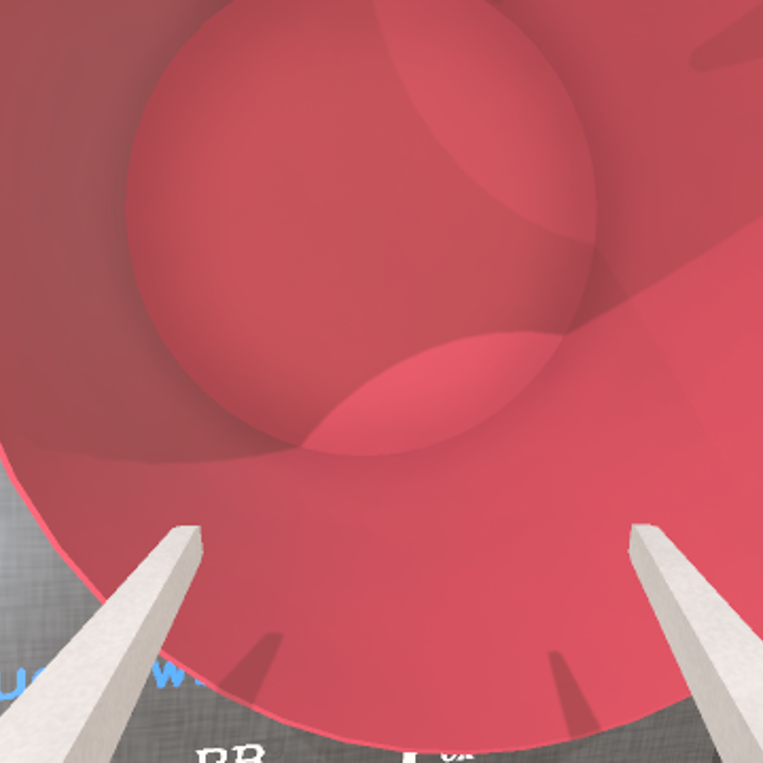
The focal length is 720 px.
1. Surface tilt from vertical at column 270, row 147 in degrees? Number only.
90
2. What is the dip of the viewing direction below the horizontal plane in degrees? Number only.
71
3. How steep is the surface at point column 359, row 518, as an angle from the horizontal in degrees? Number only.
87
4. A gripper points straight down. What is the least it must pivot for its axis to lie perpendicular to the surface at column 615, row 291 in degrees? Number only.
86
